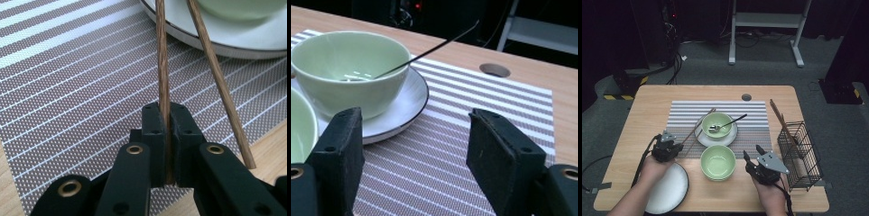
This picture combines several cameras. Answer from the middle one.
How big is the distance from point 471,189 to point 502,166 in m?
0.162

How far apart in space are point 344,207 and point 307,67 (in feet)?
0.767

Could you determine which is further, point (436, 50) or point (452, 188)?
point (436, 50)

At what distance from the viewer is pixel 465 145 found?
0.281 meters

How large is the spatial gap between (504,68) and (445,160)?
253 mm

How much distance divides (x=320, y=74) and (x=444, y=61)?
0.731 ft

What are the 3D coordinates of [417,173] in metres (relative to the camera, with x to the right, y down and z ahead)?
(-0.016, 0.061, 0.237)

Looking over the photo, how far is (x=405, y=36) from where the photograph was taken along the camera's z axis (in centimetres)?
52.0

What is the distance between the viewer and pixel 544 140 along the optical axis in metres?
0.309

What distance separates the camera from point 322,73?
0.942 feet

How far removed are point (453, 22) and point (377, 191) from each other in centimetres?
174.5

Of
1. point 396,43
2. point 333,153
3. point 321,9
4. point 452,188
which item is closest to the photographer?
point 333,153

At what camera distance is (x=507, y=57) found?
1.630 ft

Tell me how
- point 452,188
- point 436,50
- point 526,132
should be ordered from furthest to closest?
1. point 436,50
2. point 526,132
3. point 452,188

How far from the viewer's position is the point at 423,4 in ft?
6.588

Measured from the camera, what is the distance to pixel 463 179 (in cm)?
24.1

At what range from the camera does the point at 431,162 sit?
0.824 ft

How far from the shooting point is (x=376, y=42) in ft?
0.994

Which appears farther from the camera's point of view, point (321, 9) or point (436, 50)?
point (321, 9)

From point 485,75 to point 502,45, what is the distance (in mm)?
1491

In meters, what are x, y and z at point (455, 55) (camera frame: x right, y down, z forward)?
(0.036, -0.092, 0.473)

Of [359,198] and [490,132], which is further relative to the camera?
[359,198]

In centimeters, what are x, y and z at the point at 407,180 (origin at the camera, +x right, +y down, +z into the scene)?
(-2.5, 6.5, 22.8)
